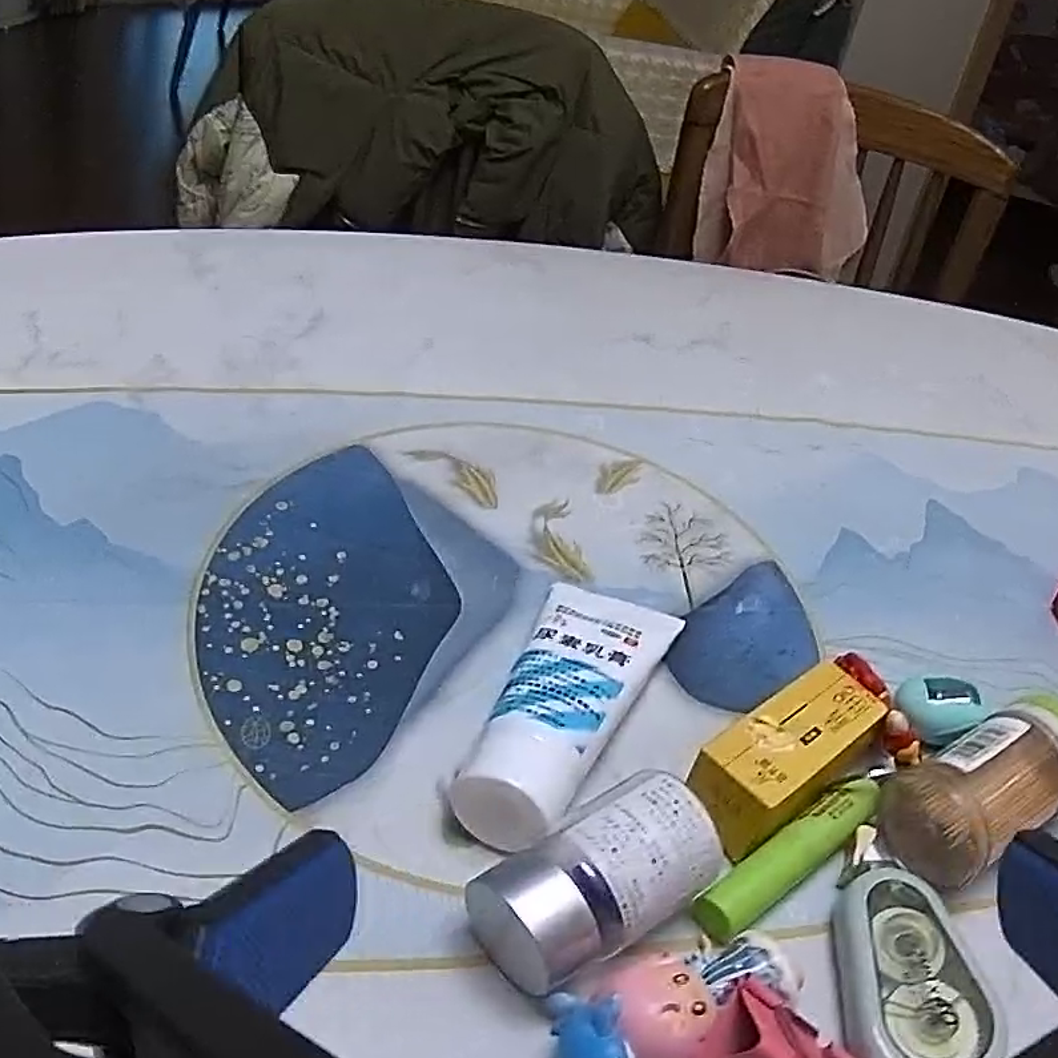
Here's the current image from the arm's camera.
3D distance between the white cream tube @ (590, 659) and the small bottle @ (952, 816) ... 5.3 in
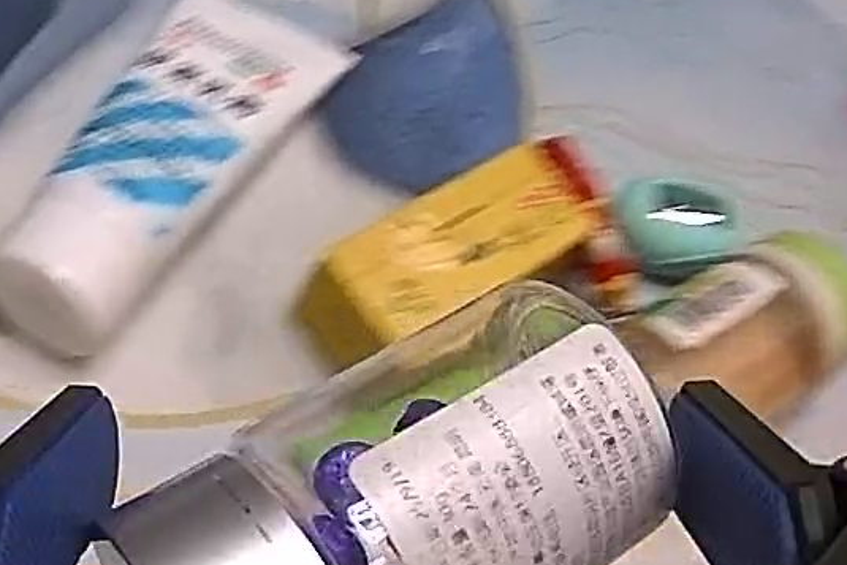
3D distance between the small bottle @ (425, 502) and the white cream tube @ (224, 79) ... 8.1 in
